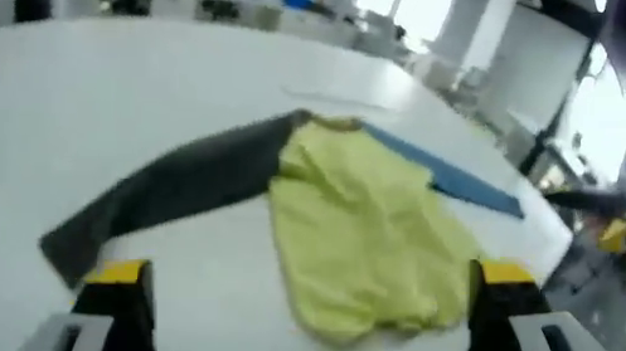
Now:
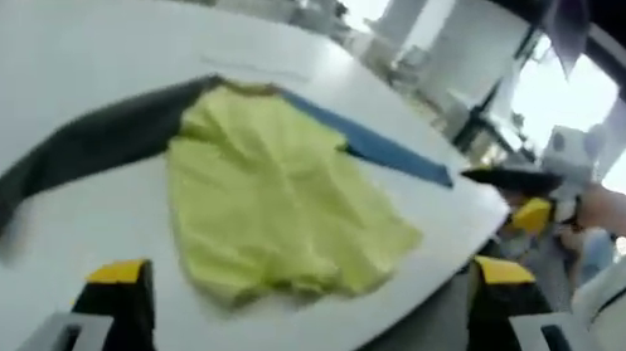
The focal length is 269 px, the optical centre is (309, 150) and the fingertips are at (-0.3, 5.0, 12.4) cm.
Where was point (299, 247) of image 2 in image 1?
[404, 288]
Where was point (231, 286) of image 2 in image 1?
[348, 332]
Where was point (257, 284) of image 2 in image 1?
[370, 327]
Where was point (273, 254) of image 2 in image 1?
[384, 297]
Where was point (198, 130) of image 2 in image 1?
[296, 170]
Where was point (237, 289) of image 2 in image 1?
[354, 335]
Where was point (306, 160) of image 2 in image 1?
[401, 199]
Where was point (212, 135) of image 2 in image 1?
[309, 174]
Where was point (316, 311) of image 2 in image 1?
[414, 346]
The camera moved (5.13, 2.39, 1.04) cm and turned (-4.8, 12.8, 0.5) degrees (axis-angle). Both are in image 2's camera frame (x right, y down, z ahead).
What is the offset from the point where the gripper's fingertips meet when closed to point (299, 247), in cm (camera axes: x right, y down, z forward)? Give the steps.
Match in image 1: (404, 288)
Lens distortion: too large to triangulate
Depth by eye ≈ 24.1 cm
Right of the camera ≈ -1.0 cm
Down from the camera ≈ 9.1 cm
From the fingertips = (right, down, depth) - fingertips = (-1.0, 9.1, 24.1) - (-0.3, 5.0, 12.4) = (-0.7, 4.1, 11.7) cm
Is that point where the fingertips would close? no
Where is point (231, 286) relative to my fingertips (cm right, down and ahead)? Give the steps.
Match in image 1: (348, 332)
Lens distortion: too large to triangulate
Depth by eye ≈ 19.2 cm
Right of the camera ≈ -6.3 cm
Down from the camera ≈ 11.1 cm
From the fingertips = (right, down, depth) - fingertips = (-6.3, 11.1, 19.2) - (-0.3, 5.0, 12.4) = (-6.0, 6.1, 6.8) cm
Is that point where the fingertips would close? no
